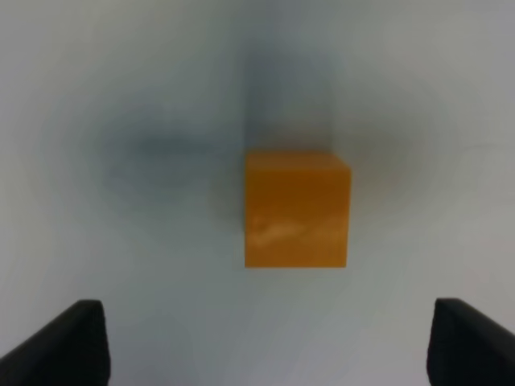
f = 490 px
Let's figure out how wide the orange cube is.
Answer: about 4.0 cm
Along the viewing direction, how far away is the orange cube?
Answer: about 18.3 cm
